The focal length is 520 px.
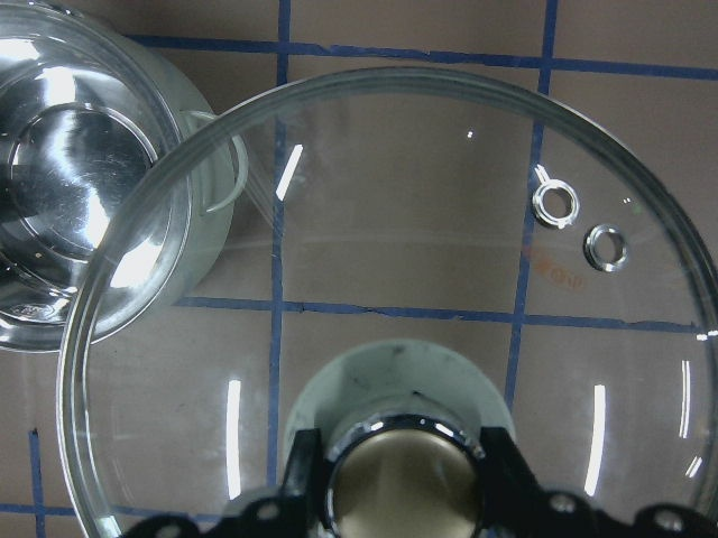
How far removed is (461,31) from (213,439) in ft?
1.52

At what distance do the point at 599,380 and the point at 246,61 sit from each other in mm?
456

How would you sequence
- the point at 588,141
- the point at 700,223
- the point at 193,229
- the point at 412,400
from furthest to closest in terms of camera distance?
the point at 700,223
the point at 193,229
the point at 588,141
the point at 412,400

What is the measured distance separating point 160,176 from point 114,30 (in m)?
0.37

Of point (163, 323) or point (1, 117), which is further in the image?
point (163, 323)

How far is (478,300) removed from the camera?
510mm

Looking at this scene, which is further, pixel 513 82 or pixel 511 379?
pixel 511 379

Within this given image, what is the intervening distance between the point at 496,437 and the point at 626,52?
17.76 inches

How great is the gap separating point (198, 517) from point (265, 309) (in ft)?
0.78

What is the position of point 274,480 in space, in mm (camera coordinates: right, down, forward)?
(-90, 219, 540)

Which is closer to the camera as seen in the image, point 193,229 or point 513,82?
point 193,229

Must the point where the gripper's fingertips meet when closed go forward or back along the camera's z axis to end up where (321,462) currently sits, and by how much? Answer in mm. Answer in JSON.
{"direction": "back", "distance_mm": 20}

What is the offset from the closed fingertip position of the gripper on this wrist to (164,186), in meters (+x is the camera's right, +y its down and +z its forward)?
(-0.081, -0.087, 0.023)

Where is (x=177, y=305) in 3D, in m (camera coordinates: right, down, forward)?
(-0.180, 0.036, 0.511)

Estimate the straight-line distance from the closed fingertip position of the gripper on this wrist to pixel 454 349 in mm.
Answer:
369

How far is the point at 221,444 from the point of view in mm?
538

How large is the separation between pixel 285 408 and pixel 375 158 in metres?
0.27

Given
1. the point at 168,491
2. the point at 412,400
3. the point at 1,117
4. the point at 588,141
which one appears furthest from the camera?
the point at 168,491

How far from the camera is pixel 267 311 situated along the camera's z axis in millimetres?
512

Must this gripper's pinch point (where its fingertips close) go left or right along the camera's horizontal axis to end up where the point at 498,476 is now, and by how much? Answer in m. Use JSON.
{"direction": "right", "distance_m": 0.022}

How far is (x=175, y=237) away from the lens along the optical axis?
0.37m

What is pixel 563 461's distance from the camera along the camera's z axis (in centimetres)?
53.1

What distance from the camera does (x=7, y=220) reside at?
0.45 meters

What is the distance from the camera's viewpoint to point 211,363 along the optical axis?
1.712 feet

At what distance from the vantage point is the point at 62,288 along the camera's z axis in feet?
1.48

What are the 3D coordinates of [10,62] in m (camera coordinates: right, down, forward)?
(-0.262, -0.155, 0.386)

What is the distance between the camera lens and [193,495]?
1.794 feet
